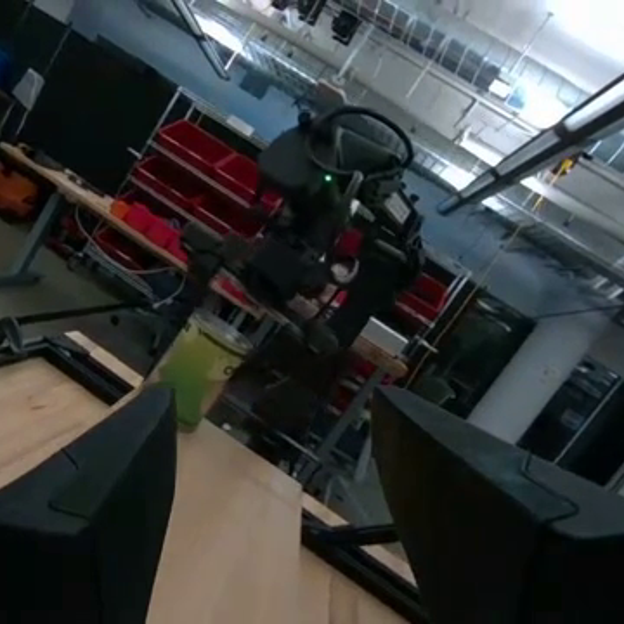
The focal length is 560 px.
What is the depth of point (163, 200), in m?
4.222
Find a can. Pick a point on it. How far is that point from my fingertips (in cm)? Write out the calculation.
Where the fingertips would meet: at (284, 415), depth: about 11.0 cm
Can: at (207, 352), depth: about 49.5 cm
Forward = object depth - fingertip depth = 49.5 - 11.0 = 38.5 cm
Right of the fingertips: about -3.2 cm
Down from the fingertips: about 1.2 cm
Total distance = sqrt(forward^2 + right^2 + down^2) = sqrt(38.5^2 + (-3.2)^2 + 1.2^2) = 38.7 cm
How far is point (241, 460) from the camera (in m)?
0.535
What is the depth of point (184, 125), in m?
4.348
